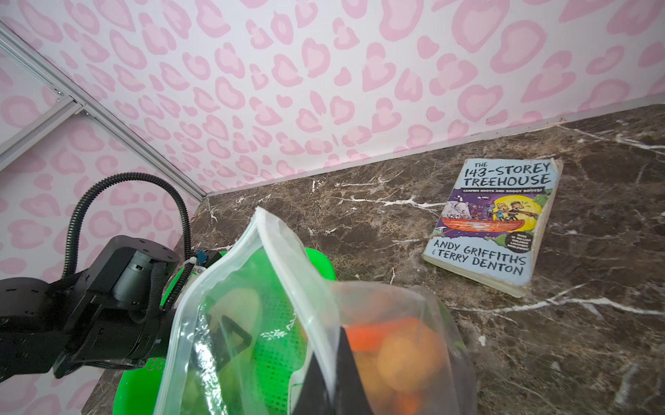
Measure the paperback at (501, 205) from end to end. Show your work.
True size ≈ 20.3 cm
Edges: (472, 279), (520, 159)
Size in the image = sqrt((520 - 472)^2 + (279 - 159)^2) = 129 px
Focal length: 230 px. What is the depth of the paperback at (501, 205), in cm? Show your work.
Distance from the camera = focal length * true size / size in the image = 230 * 20.3 / 129 = 36.2 cm
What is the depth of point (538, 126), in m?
0.42
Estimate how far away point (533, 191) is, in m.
0.34
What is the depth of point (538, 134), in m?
0.41
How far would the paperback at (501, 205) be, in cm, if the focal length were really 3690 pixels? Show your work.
Distance from the camera = focal length * true size / size in the image = 3690 * 20.3 / 129 = 580.7 cm
